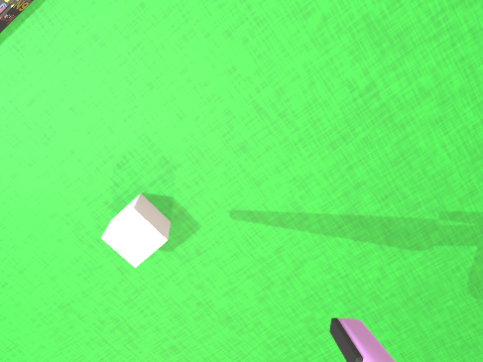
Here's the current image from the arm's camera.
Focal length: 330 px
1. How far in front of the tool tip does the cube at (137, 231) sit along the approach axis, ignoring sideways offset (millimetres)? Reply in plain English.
Along where the gripper points, the separation between its tips and the cube at (137, 231) is 84 mm.
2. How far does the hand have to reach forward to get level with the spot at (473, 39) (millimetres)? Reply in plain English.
Looking down the gripper's axis, the fingertips are behind the spot at (473, 39) by 103 mm.
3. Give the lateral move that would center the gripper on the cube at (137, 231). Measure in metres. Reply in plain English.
The off-center distance of the cube at (137, 231) from the gripper centerline is 0.017 m left.
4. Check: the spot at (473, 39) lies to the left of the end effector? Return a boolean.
false
